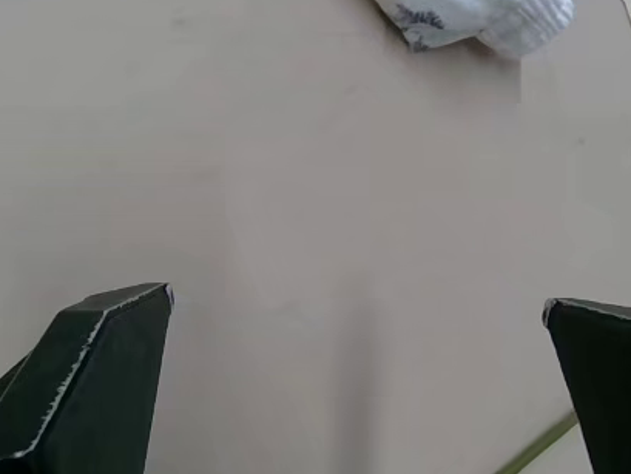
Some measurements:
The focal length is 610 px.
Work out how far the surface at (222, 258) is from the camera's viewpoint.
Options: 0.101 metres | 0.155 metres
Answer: 0.155 metres
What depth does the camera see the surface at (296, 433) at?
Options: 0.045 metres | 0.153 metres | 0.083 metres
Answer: 0.153 metres
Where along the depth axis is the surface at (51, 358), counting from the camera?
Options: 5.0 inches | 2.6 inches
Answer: 2.6 inches
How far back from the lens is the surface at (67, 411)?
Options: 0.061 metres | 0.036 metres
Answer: 0.061 metres
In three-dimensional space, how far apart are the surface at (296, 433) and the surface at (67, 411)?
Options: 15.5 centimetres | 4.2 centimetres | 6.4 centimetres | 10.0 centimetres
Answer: 10.0 centimetres
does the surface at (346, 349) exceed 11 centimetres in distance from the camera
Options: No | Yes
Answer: Yes
